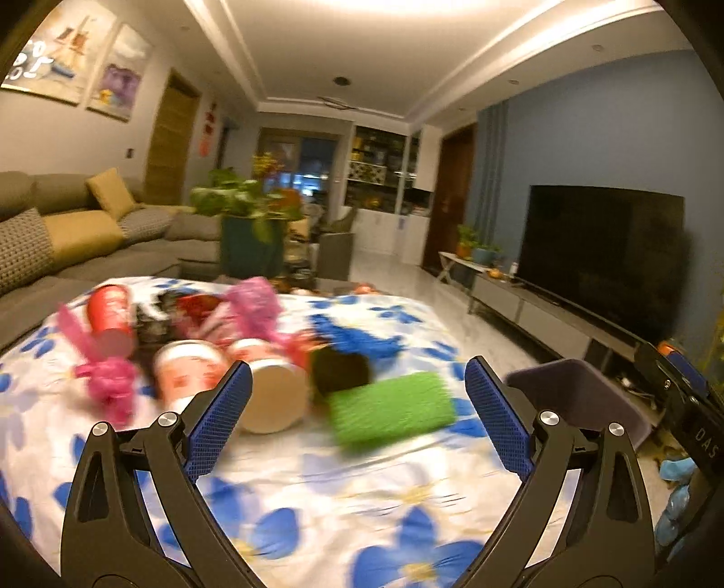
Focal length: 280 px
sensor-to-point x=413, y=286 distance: 123in
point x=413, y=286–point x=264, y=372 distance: 118in
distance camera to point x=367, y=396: 9in
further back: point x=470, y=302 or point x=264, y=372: point x=470, y=302
